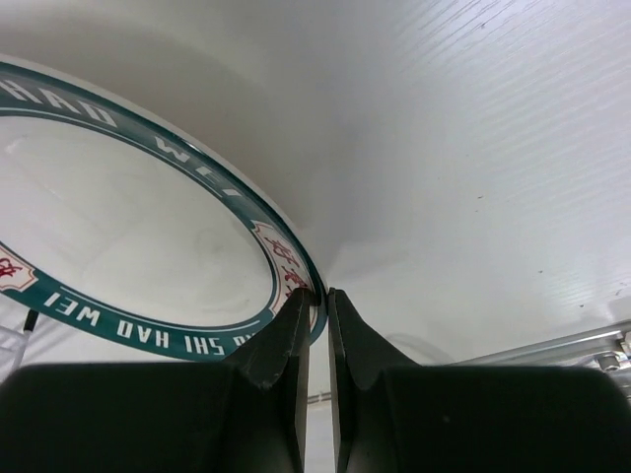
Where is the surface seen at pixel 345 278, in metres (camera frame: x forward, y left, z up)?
(0.194, -0.011, -0.018)

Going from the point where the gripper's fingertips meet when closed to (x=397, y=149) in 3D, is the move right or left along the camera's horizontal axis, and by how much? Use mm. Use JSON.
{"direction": "right", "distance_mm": 29}

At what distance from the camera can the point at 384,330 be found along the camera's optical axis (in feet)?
0.77

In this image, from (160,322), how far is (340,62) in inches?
6.71

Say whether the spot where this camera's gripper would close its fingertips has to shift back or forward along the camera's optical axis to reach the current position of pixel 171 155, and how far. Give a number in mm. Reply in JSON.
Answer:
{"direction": "back", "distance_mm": 27}

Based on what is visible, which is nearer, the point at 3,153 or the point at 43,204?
the point at 3,153

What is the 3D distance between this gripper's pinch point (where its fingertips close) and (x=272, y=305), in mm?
42

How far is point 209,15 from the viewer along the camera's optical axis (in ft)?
0.34

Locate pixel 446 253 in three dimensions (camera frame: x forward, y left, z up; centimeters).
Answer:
(17.6, -5.6, -0.6)

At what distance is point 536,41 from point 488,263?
0.335ft

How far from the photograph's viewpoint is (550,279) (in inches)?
7.44

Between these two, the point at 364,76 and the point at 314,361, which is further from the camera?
the point at 314,361

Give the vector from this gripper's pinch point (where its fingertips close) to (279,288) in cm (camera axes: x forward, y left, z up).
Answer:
(2.2, 1.6, 0.1)

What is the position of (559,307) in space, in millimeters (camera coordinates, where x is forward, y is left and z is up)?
(209, -129, -36)

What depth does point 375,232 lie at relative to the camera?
0.17 metres

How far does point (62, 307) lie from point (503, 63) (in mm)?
214

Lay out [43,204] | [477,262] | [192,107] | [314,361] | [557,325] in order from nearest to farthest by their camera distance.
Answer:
[192,107] → [43,204] → [477,262] → [557,325] → [314,361]

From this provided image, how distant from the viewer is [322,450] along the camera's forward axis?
18.39 inches

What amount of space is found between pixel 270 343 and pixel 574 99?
0.12m

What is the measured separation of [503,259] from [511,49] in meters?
0.10

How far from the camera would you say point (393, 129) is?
5.02 inches

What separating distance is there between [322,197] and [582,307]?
0.16 meters

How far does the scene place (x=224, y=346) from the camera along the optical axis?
212mm

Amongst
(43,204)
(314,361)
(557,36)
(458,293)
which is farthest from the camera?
(314,361)

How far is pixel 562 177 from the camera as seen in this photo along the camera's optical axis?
14.0 centimetres

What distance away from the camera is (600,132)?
126 mm
